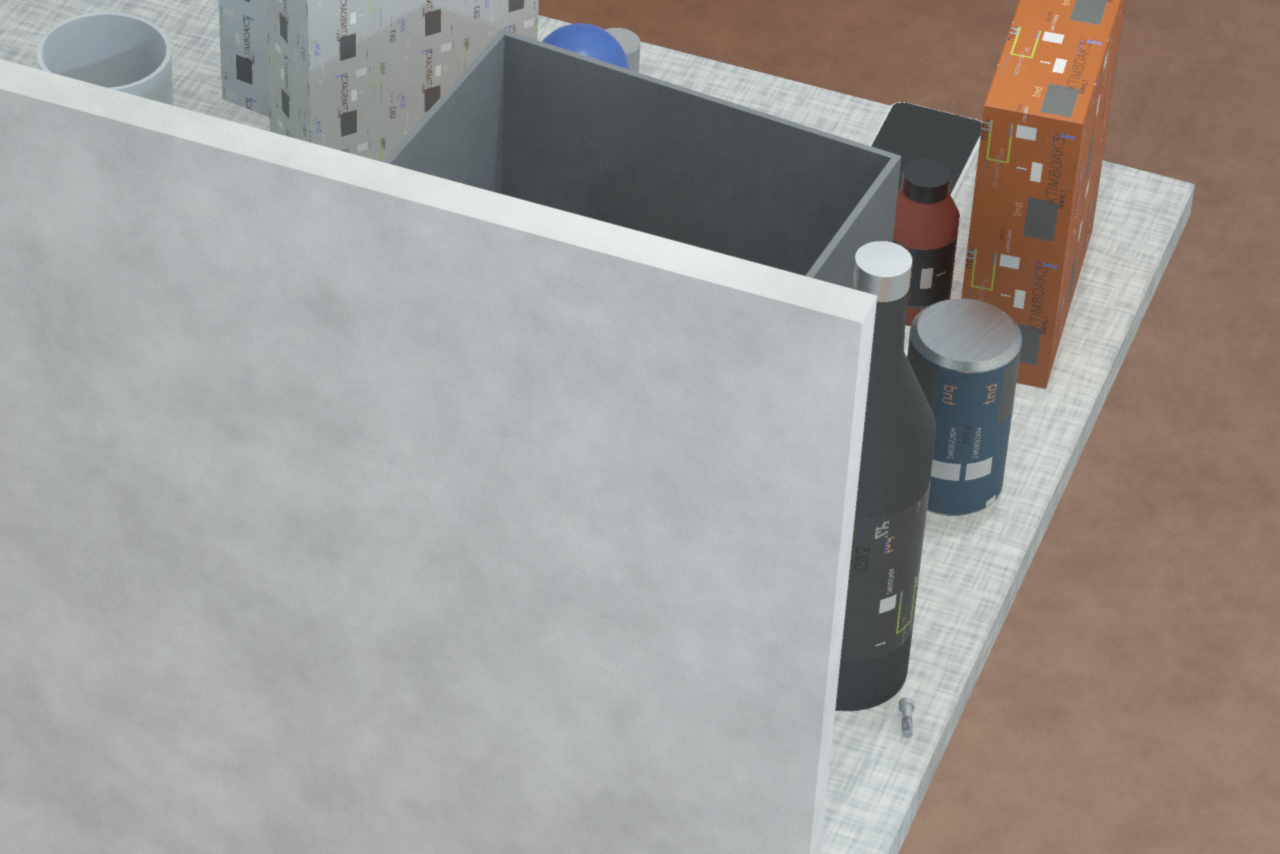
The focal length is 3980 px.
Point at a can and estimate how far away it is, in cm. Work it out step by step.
Location: (966, 398)
Endpoints: (942, 514), (970, 299)
Apparent size = sqrt((970 - 942)^2 + (514 - 299)^2) = 217 px
Physical size ≈ 13.3 cm
Depth = focal length * physical size / apparent size = 3980 * 13.3 / 217 = 243.9 cm
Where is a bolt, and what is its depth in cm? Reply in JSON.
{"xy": [906, 711], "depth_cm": 226.5}
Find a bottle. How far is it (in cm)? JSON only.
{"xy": [927, 232], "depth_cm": 248.5}
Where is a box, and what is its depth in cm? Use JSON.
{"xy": [1042, 168], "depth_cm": 238.4}
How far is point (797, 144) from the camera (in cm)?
232.9
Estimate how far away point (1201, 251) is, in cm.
379.2
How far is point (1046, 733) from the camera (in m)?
3.301
